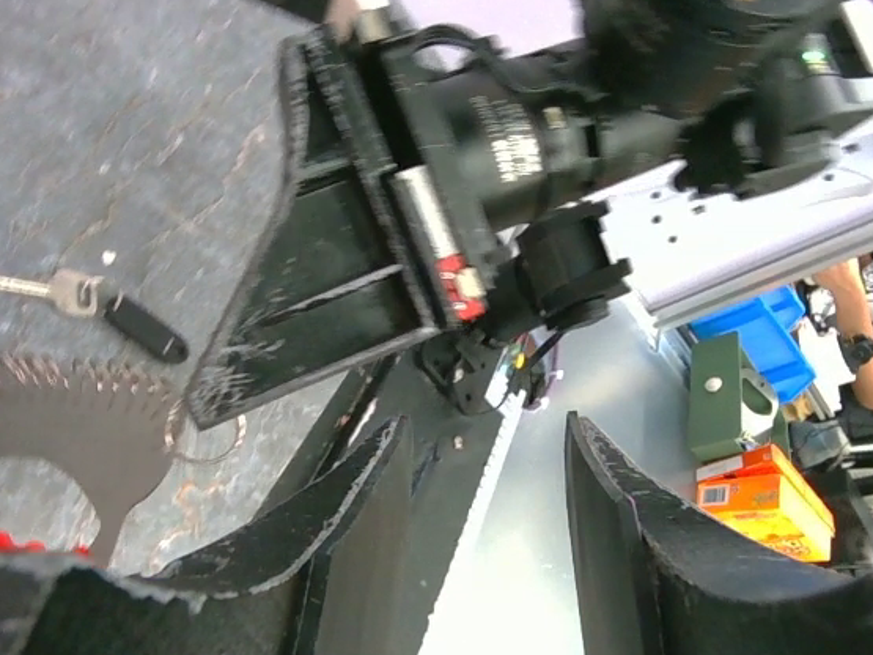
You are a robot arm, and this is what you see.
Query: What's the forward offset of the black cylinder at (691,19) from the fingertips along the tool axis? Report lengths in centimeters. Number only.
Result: 10.2
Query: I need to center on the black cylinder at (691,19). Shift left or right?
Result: right
